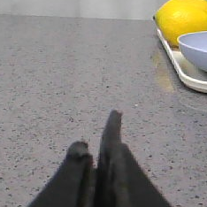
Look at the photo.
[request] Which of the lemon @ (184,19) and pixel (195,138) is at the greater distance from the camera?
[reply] The lemon @ (184,19).
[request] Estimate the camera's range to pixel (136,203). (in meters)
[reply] 0.083m.
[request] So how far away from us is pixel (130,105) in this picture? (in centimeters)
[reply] 41.7cm.
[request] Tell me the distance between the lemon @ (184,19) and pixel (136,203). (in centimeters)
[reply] 52.4cm.
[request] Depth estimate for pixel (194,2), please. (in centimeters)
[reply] 62.0cm.
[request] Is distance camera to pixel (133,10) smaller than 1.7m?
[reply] Yes.
